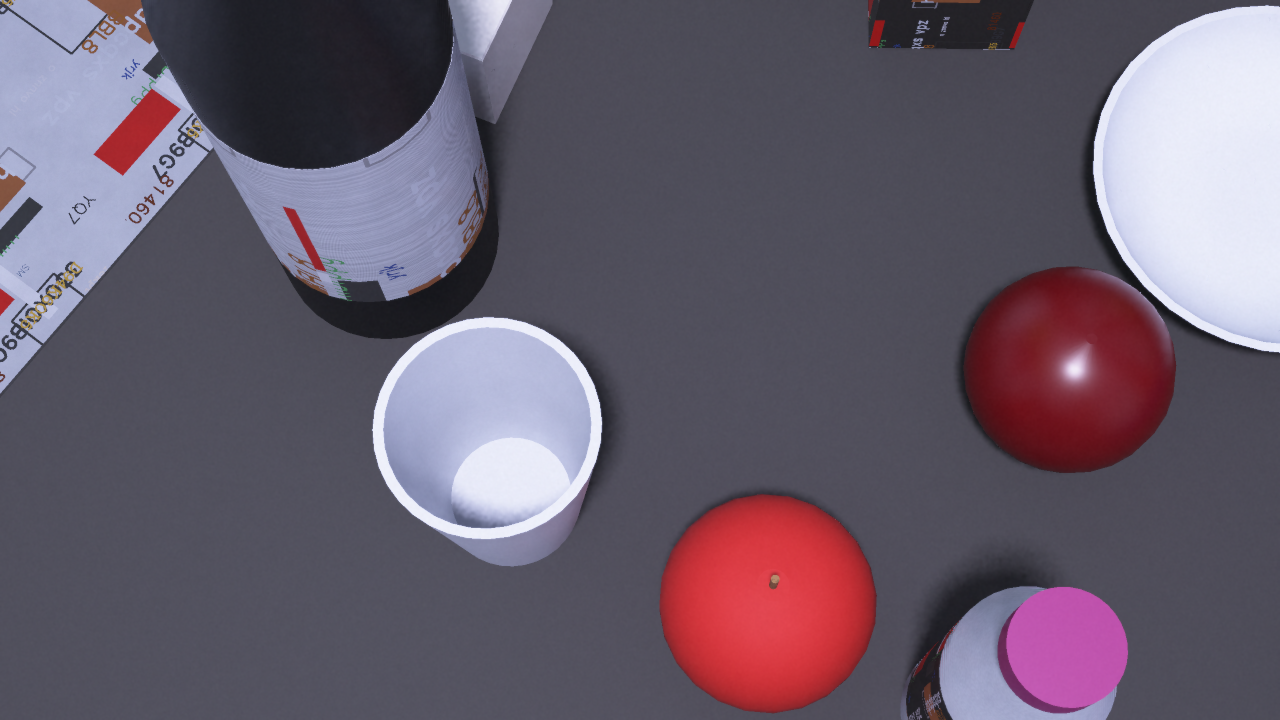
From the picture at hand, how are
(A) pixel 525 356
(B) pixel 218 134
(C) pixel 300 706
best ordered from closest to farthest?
(B) pixel 218 134 < (A) pixel 525 356 < (C) pixel 300 706

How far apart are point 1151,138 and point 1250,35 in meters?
0.05

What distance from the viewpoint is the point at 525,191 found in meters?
0.66

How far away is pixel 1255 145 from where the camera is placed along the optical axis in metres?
0.65

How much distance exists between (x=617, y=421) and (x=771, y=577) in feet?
0.36

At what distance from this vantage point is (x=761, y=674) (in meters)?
0.55

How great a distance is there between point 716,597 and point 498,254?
16.1 centimetres

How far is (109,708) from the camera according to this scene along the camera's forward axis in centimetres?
60.5

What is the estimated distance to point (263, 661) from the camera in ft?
2.00

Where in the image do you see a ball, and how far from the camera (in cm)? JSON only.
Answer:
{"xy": [1070, 370], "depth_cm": 56.7}

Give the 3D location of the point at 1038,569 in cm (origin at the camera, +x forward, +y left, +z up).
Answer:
(61.5, -13.2, -6.9)

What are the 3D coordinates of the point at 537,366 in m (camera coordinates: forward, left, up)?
(0.561, 0.031, -0.002)

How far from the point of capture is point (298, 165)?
1.622ft

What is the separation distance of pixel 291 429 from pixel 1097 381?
266 mm

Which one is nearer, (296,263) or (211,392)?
(296,263)

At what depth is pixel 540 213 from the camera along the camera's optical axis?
653 millimetres

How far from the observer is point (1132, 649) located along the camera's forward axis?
607 mm

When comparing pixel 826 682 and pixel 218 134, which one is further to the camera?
pixel 826 682
